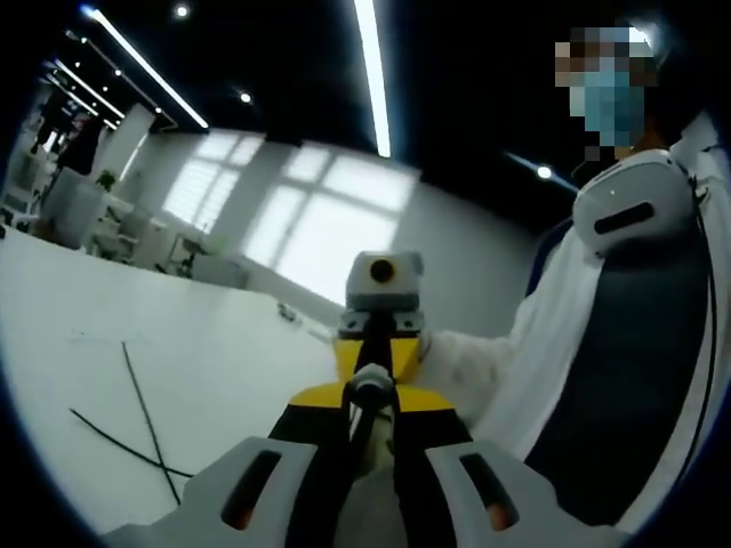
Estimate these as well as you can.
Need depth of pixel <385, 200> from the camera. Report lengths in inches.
99.4

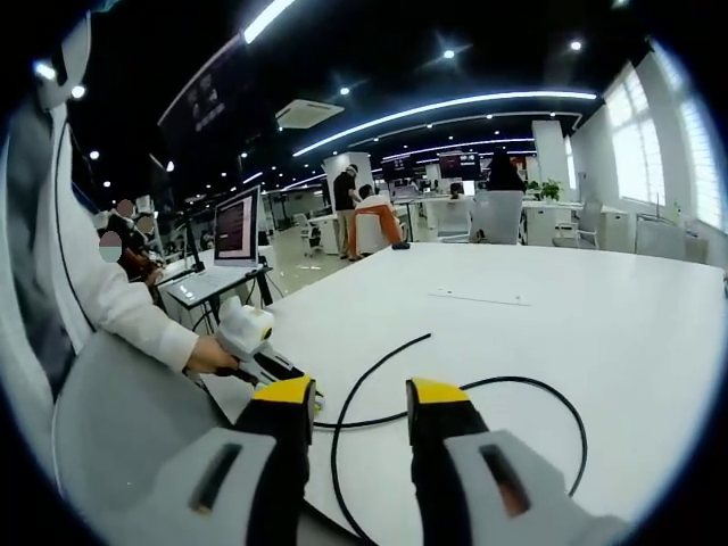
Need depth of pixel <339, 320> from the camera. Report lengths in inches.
23.8

